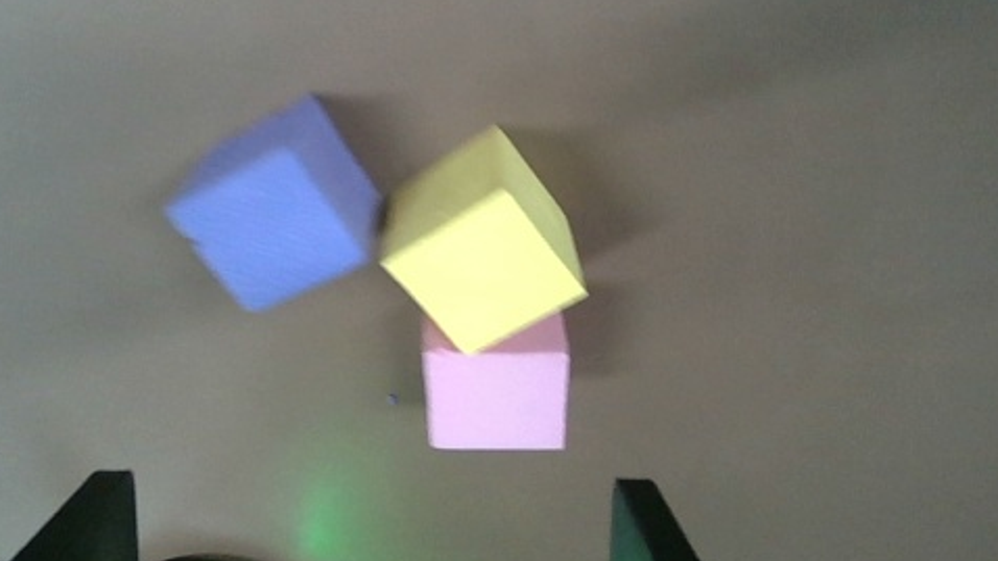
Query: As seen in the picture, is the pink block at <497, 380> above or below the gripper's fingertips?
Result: above
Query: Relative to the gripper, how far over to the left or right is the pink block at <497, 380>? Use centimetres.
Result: right by 4 cm
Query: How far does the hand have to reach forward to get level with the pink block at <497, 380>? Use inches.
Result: approximately 8 in
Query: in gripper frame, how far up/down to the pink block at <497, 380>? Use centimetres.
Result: down by 3 cm
